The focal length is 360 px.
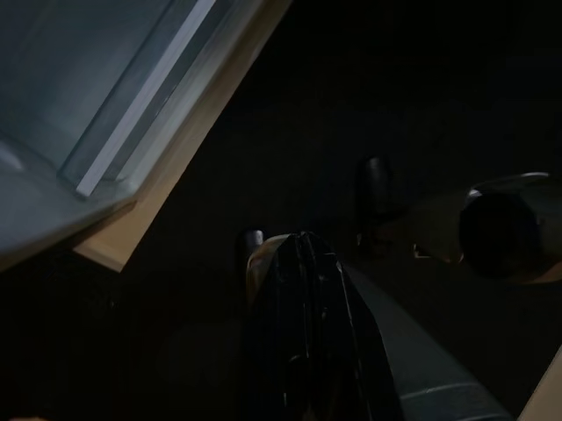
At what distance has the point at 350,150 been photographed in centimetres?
67.0

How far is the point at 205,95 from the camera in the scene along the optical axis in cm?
62.8

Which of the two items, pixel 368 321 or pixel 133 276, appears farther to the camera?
pixel 133 276

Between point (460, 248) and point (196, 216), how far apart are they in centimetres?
44.0

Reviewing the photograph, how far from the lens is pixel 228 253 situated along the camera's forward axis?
657 mm

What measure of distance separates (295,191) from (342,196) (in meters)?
0.090

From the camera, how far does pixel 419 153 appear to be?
68.4 cm

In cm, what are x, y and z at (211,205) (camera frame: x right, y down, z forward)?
(-13.1, -0.7, 64.6)

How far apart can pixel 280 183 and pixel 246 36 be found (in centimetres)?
26.5

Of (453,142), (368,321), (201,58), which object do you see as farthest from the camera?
(453,142)

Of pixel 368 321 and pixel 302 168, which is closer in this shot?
pixel 368 321

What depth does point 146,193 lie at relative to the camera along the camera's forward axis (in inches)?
24.60

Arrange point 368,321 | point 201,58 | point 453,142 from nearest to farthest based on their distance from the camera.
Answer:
point 368,321 → point 201,58 → point 453,142

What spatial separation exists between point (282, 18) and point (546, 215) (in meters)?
0.539

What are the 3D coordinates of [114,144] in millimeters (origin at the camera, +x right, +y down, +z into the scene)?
(-153, -59, 322)

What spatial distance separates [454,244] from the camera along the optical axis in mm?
377

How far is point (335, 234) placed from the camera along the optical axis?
67.6 cm

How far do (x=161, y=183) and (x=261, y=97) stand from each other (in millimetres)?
235

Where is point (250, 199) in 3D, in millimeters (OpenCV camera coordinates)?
(-61, -19, 654)

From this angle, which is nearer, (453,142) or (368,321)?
(368,321)

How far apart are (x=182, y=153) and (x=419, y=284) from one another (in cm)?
50.7

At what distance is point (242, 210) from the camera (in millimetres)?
654

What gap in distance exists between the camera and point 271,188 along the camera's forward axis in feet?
2.157
